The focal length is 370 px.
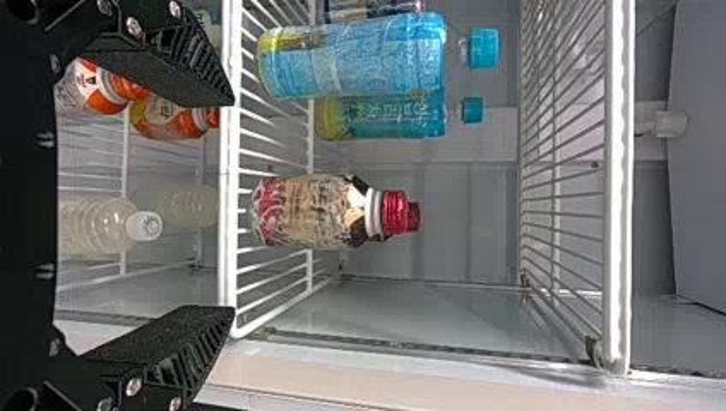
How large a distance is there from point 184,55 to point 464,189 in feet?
1.712

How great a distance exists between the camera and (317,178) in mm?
317

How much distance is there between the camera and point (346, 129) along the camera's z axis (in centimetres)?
46.2

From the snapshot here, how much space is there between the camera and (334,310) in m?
0.417

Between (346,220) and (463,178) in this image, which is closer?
(346,220)

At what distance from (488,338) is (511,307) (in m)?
0.136

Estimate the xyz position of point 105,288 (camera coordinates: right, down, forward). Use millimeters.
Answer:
(-352, 113, 492)

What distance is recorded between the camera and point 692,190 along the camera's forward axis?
1.526 ft

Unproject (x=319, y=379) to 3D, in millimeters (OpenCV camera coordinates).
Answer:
(-37, 130, 274)

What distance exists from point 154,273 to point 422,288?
0.438 m

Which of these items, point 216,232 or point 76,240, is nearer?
point 76,240

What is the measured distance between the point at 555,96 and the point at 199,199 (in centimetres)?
46.5

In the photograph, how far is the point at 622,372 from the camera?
0.239 metres

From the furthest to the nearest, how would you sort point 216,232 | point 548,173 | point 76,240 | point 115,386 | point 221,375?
point 216,232 → point 548,173 → point 76,240 → point 221,375 → point 115,386

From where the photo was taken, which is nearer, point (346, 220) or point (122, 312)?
point (346, 220)

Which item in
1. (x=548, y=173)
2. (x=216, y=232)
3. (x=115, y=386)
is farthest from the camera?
(x=216, y=232)

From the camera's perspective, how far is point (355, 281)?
1.948ft

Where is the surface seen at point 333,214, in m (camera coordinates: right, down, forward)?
(-0.029, 0.009, 0.300)

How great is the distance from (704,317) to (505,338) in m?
0.260

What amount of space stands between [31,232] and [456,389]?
0.816 feet

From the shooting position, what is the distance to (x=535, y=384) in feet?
0.813

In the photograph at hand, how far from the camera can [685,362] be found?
280 millimetres

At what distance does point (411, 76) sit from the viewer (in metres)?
0.308
